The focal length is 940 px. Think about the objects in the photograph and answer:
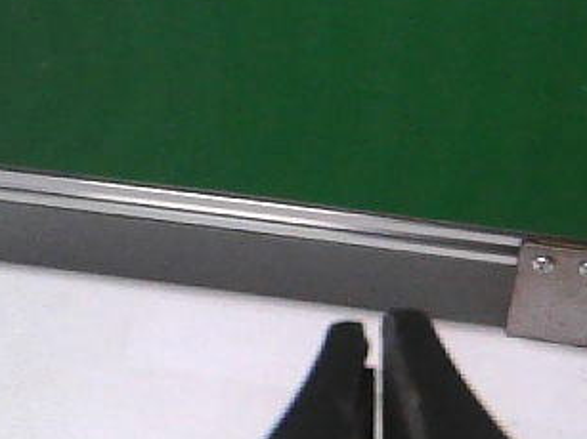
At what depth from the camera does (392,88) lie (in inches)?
13.89

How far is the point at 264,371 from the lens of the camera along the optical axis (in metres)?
0.374

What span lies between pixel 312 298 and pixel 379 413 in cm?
29.1

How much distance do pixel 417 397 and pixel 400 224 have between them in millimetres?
234

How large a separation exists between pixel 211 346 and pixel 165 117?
3.67 inches

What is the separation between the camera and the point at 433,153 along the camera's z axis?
335 millimetres

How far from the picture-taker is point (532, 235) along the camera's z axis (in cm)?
31.4

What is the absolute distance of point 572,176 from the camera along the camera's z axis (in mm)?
324

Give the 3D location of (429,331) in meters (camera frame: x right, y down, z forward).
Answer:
(0.016, 0.013, 0.109)

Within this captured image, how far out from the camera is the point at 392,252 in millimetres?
335

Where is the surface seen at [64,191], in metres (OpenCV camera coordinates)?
(-0.082, -0.010, 0.349)

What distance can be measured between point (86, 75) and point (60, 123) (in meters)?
0.024

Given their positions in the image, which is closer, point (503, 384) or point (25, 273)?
point (503, 384)

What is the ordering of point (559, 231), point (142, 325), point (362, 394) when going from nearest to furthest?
point (362, 394) < point (559, 231) < point (142, 325)

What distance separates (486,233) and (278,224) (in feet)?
0.240

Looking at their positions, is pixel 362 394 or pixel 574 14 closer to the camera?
pixel 362 394

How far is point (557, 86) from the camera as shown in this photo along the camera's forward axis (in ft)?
1.135

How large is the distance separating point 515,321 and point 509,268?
38 mm

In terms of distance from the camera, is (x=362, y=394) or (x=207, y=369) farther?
(x=207, y=369)

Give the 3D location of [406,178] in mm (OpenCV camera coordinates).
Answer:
(40, -14, 330)

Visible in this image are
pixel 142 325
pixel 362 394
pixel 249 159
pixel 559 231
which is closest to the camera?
pixel 362 394

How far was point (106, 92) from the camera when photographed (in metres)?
0.364

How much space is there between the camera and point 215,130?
1.145 feet
